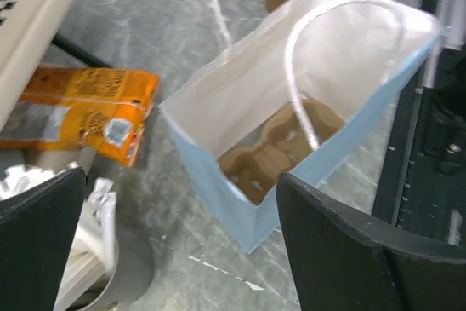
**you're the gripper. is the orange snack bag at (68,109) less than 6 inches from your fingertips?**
Nope

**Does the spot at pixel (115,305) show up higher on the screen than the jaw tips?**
Nope

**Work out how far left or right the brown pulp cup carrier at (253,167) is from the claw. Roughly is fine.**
4 inches right

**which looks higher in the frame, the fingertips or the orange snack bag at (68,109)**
The orange snack bag at (68,109)

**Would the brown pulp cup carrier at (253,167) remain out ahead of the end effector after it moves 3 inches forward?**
Yep

